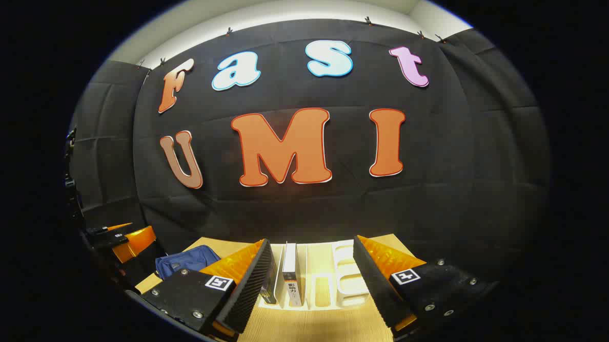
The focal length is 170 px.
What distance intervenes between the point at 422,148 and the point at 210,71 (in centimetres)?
104.5

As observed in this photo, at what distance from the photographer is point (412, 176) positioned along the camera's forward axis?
64.0cm

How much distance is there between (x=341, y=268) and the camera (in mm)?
392

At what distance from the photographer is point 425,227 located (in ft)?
2.29

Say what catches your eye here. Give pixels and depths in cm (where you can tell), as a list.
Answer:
- upright books (289, 274): 30.4 cm
- rack (347, 284)

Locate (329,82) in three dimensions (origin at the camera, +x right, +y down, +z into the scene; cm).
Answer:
(9.7, -39.4, 55.4)

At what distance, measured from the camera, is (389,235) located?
0.73 metres

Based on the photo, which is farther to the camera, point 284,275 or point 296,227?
point 296,227

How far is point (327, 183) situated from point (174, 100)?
0.84 metres

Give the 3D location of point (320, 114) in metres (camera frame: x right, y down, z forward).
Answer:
(0.059, -0.232, 0.564)

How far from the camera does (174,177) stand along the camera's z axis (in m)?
0.62

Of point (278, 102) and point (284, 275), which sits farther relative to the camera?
point (278, 102)

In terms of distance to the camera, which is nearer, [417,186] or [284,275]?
[284,275]

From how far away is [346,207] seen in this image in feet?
2.21

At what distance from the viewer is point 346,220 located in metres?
0.69

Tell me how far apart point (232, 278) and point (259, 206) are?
63.4cm

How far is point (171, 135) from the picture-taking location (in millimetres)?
569

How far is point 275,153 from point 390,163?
1.518ft
